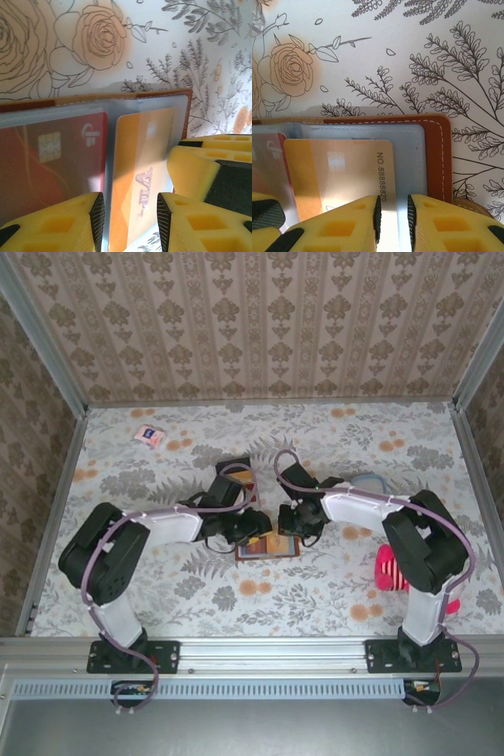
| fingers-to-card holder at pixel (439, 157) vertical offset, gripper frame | Up 2 centimeters |
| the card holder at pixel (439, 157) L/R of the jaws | Right |
